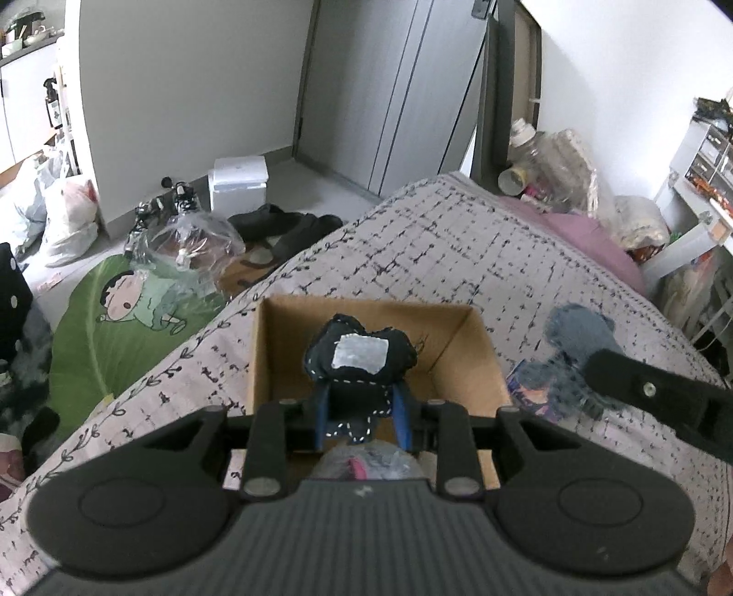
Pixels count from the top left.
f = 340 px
Would a sticker reading 'bigger of the pair' be misplaced if it went on the white tag located at (365, 352) rather than the white box located at (237, 180)?
1) no
2) yes
Answer: 2) yes
When sorting by increasing size, is it an error if the white tag located at (365, 352) comes earlier than the white box located at (237, 180)?
1) no
2) yes
Answer: 1) no
